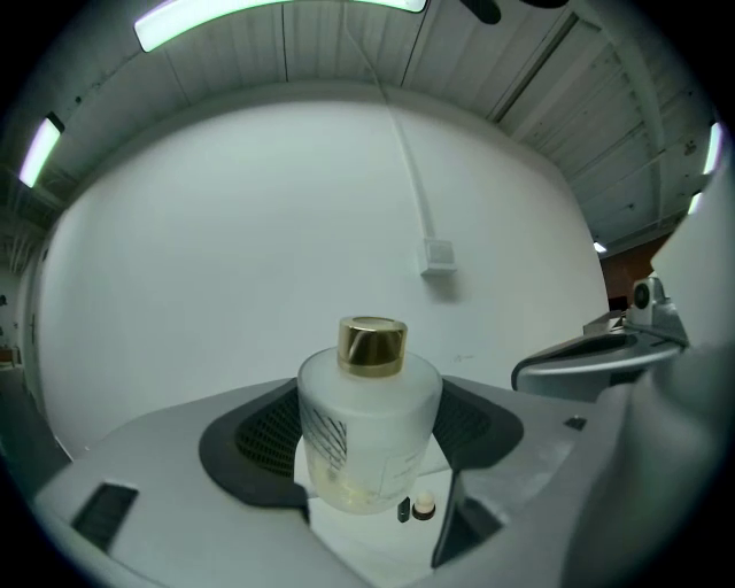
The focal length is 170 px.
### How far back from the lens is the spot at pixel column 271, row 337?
Roughly 13.9 in

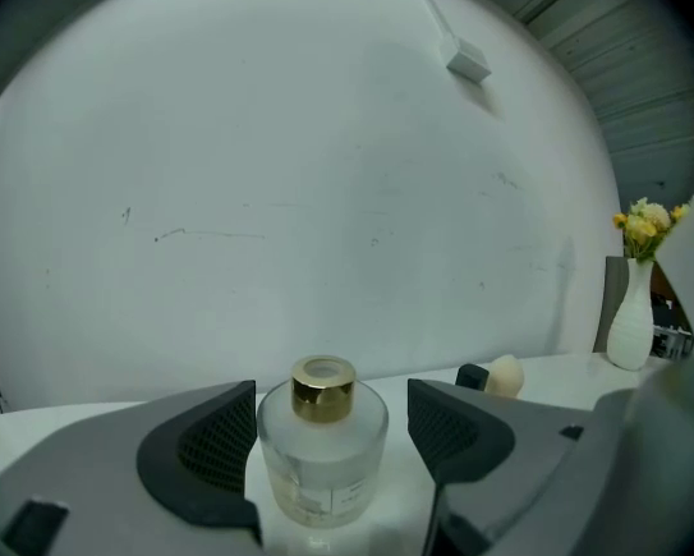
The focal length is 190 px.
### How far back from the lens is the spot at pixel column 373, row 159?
Roughly 8.6 in

